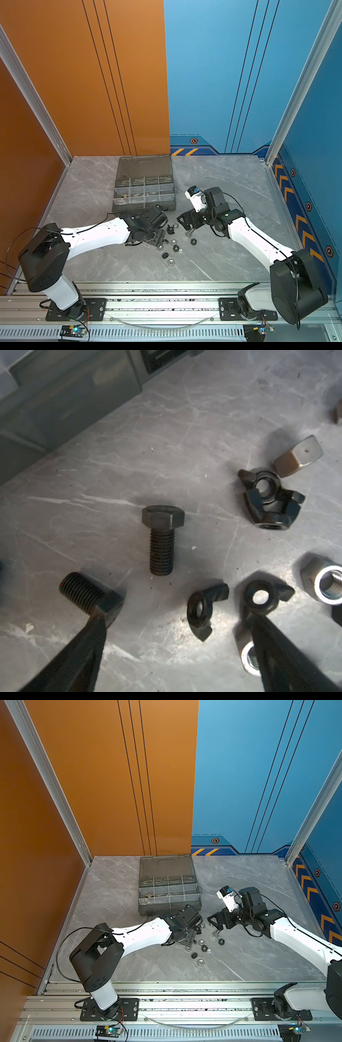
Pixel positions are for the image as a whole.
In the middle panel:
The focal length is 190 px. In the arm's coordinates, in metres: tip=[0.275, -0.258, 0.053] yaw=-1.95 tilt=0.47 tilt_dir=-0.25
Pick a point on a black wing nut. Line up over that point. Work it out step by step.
Black wing nut: pixel (204, 607)
Where the gripper would land: (181, 594)
Offset right in the image ≈ 0.015 m
Offset up in the image ≈ -0.002 m
Image right, in the arm's axes = (cos(yaw), sin(yaw)) = (cos(-1.95), sin(-1.95)) = (-0.370, -0.929)
Image up, in the arm's axes = (-sin(yaw), cos(yaw)) = (0.929, -0.370)
Move = offset right × image right + offset up × image up = 0.015 × (-0.370, -0.929) + (-0.002) × (0.929, -0.370) = (-0.007, -0.013) m
New position = tip + move = (0.275, -0.258) + (-0.007, -0.013) = (0.268, -0.271) m
Length of the move = √((-0.007)² + (-0.013)²) = 0.015 m
Lined up already (within 0.02 m)? 0.015 < 0.02, so yes
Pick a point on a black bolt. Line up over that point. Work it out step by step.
Black bolt: pixel (90, 595)
Where the gripper would land: (181, 594)
Offset right in the image ≈ -0.058 m
Offset up in the image ≈ 0.004 m
Image right, in the arm's axes = (cos(yaw), sin(yaw)) = (cos(-1.95), sin(-1.95)) = (-0.370, -0.929)
Image up, in the arm's axes = (-sin(yaw), cos(yaw)) = (0.929, -0.370)
Move = offset right × image right + offset up × image up = -0.058 × (-0.370, -0.929) + 0.004 × (0.929, -0.370) = (0.025, 0.052) m
New position = tip + move = (0.275, -0.258) + (0.025, 0.052) = (0.300, -0.206) m
Length of the move = √(0.025² + 0.052²) = 0.058 m
Lined up already (within 0.02 m)? 0.058 ≥ 0.02, so no
